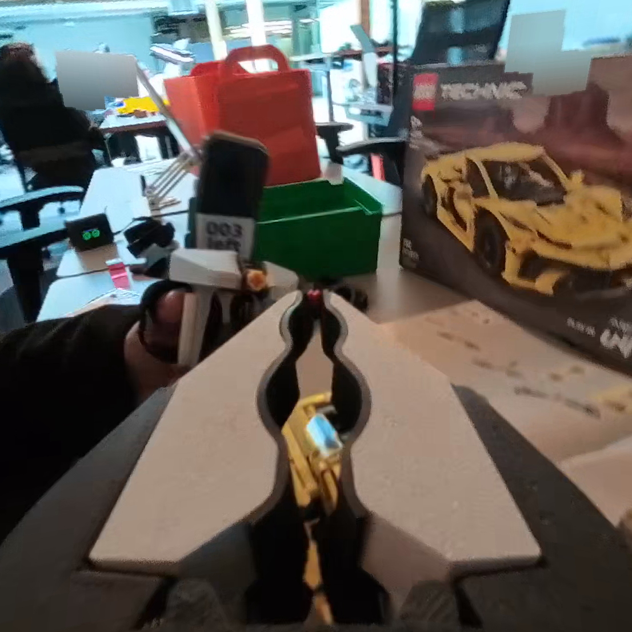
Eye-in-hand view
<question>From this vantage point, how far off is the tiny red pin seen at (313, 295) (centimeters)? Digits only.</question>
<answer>14.1</answer>
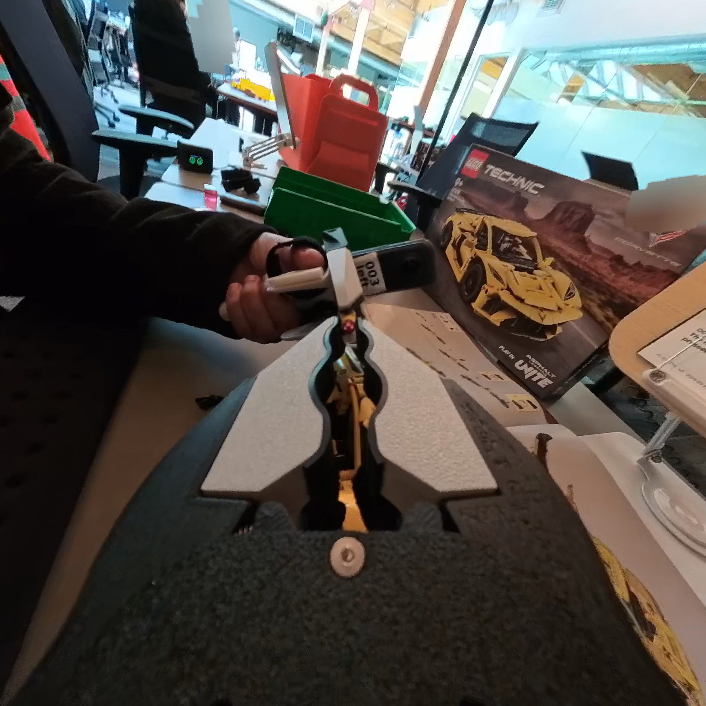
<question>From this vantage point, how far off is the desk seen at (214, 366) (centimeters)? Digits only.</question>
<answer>30.8</answer>
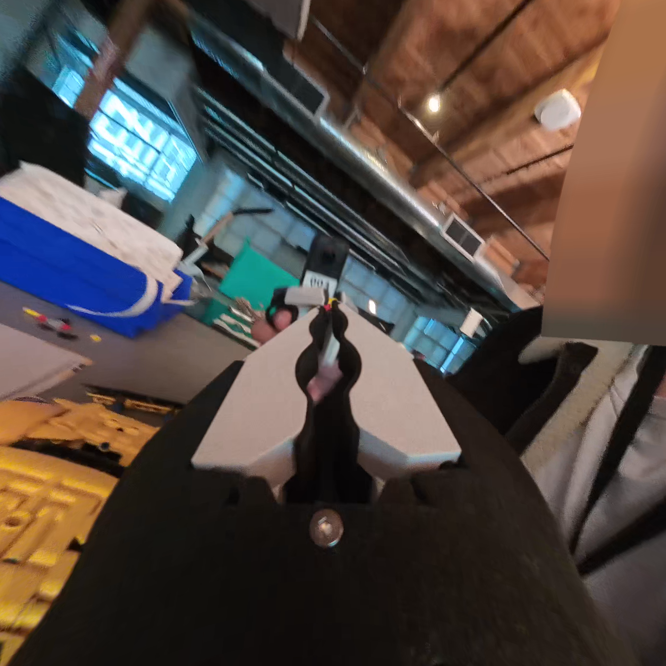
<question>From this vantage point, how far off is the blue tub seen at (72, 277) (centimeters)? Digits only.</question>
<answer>38.5</answer>
